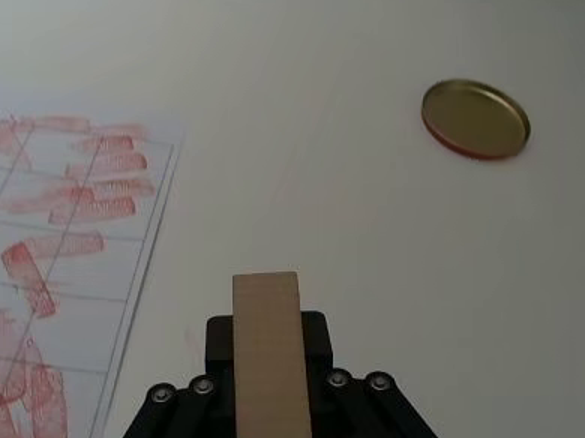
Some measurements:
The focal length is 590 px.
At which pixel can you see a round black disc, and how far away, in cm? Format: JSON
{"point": null, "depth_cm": null}
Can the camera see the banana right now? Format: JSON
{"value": false}
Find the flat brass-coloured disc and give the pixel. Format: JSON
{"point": [476, 117]}
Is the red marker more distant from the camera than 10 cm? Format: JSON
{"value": null}
